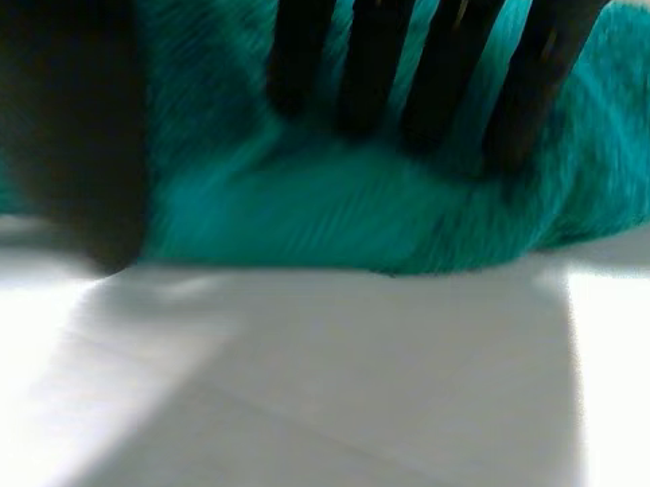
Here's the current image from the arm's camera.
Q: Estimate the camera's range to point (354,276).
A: 17 cm.
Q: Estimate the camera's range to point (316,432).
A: 14 cm.
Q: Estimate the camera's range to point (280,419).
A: 15 cm.
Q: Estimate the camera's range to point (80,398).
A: 14 cm.
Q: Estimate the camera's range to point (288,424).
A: 15 cm.
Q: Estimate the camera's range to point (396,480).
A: 14 cm.
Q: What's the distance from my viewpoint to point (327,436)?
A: 14 cm.
